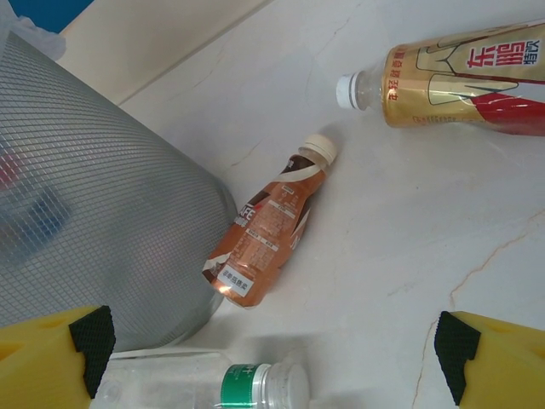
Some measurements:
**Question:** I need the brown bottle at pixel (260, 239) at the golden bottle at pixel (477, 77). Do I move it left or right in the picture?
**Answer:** right

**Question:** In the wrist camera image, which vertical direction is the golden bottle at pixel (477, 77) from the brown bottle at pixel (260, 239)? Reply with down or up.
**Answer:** up

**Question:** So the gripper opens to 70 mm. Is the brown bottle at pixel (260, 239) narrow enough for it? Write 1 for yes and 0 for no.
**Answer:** 1

